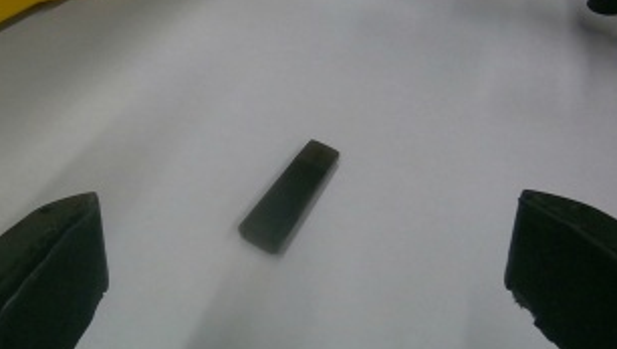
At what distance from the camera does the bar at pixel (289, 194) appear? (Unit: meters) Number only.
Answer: 0.185
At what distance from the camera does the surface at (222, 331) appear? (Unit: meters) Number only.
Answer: 0.152
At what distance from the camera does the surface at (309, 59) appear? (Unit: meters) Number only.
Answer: 0.265
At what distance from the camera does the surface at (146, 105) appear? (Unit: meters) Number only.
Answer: 0.216
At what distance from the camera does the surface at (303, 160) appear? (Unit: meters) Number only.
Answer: 0.199
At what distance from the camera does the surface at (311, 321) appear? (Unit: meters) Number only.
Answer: 0.161
